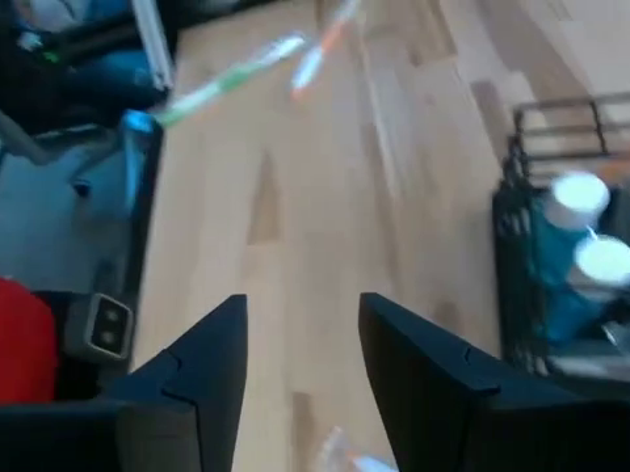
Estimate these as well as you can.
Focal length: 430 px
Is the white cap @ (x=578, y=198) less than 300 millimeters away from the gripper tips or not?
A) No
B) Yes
B
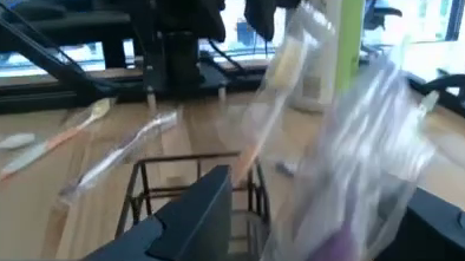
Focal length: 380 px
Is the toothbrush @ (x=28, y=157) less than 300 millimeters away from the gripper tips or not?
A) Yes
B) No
B
